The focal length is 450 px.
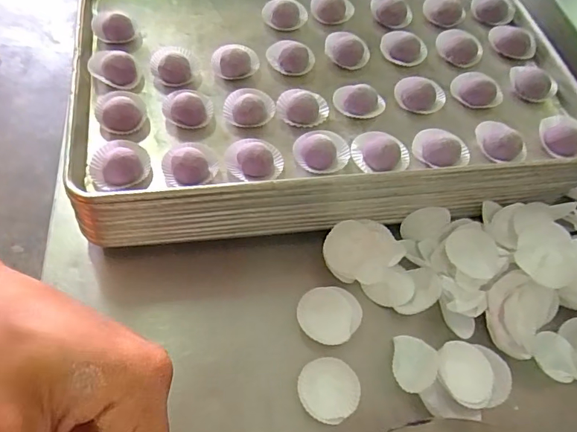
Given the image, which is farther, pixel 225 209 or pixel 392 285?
pixel 392 285

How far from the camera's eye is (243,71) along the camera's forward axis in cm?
54.7

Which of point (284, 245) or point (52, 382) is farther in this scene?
point (284, 245)

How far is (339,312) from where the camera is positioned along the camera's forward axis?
496 mm

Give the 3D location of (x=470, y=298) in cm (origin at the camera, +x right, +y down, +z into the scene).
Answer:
(20.1, 9.2, 52.1)

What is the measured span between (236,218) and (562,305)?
390 mm

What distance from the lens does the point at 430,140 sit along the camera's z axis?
525 mm

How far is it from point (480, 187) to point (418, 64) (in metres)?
0.199

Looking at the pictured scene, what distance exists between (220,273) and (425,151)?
10.79 inches

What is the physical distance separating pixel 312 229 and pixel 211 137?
15.9 centimetres

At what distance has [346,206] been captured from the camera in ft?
1.671

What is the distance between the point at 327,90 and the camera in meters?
0.584

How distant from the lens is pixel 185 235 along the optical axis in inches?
19.65

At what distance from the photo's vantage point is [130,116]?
1.577 feet

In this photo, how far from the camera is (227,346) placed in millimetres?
479

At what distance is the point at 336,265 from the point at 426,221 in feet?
0.405

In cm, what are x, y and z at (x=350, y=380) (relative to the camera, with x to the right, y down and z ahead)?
(6.0, 16.3, 45.7)

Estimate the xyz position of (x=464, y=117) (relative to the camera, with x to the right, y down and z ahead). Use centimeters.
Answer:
(21.4, -12.1, 56.9)

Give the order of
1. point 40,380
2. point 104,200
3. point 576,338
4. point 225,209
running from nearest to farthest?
point 40,380 < point 104,200 < point 225,209 < point 576,338

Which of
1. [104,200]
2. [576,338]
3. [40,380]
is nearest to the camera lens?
[40,380]

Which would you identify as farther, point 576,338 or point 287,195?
point 576,338

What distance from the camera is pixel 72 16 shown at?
180.7 cm

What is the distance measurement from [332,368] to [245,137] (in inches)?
10.34
